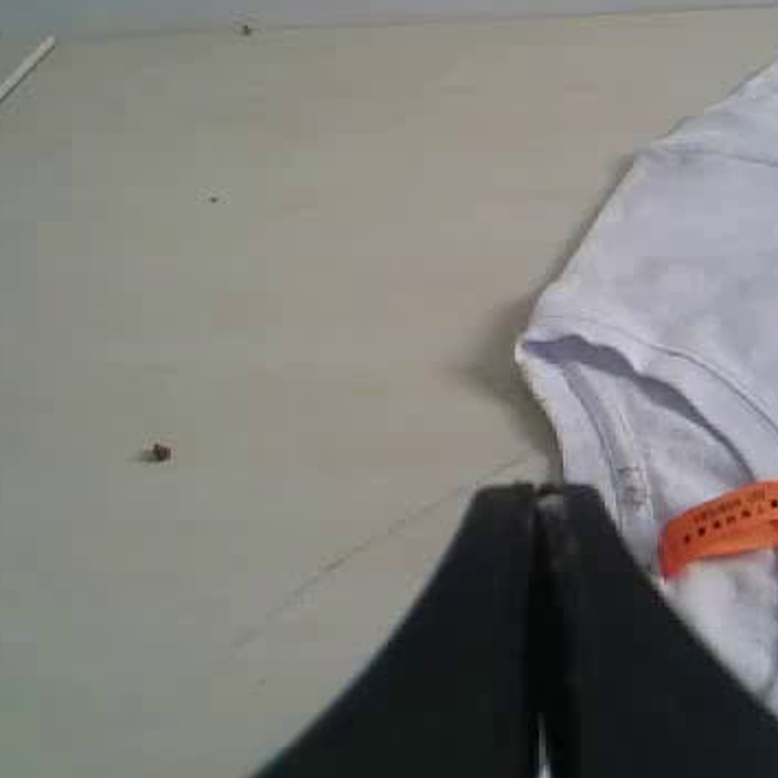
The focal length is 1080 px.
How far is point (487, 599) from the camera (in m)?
0.090
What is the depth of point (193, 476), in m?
0.370
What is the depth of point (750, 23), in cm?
65.5
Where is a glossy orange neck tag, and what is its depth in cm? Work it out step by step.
Pixel: (763, 513)
Edge pixels: (725, 495), (741, 550)
Size in the image = sqrt((741 - 725)^2 + (550 - 495)^2) = 57 px
Physical size: about 1.7 cm
Distance from the camera = focal length * physical size / size in the image = 1080 * 1.7 / 57 = 32.2 cm
